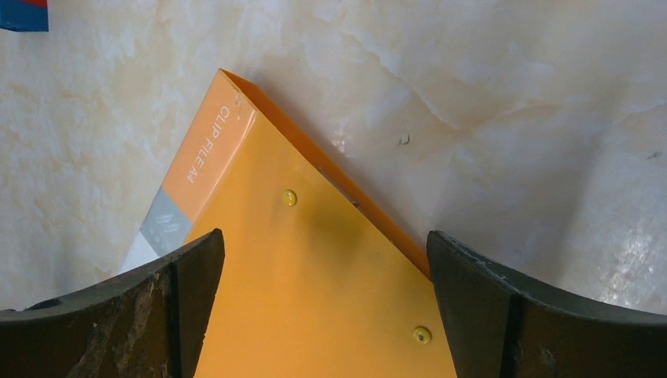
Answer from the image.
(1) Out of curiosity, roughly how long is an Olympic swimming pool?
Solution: An Olympic swimming pool is 50 metres long.
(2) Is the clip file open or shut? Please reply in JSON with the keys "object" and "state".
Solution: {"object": "clip file", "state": "shut"}
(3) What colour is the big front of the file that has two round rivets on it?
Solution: Yellow-orange
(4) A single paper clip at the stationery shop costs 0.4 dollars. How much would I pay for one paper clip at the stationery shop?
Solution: 0.4 dollars
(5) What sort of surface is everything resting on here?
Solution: A glossy, marble-look surface
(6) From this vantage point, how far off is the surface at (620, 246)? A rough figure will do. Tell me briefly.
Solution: Maybe 12 cm.
